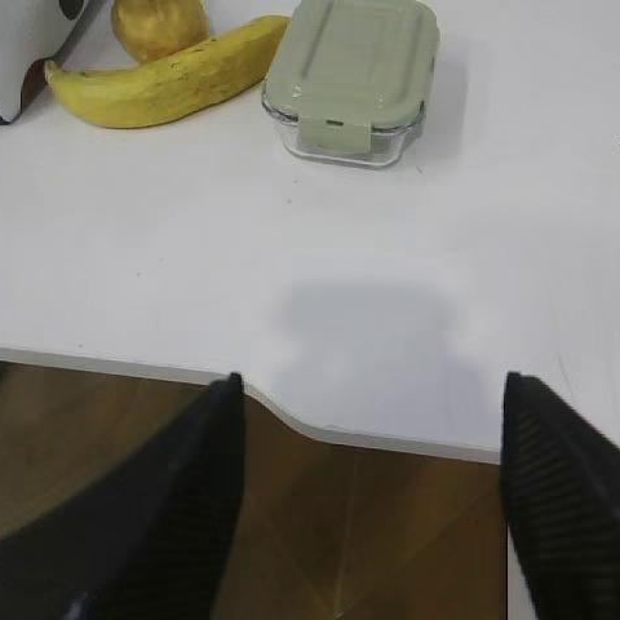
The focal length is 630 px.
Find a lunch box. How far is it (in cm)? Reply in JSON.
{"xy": [353, 76], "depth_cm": 40.2}
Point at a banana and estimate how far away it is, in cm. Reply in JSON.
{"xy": [167, 76], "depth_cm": 43.5}
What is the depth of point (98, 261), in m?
0.39
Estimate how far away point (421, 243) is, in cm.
40.7
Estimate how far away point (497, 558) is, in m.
1.07
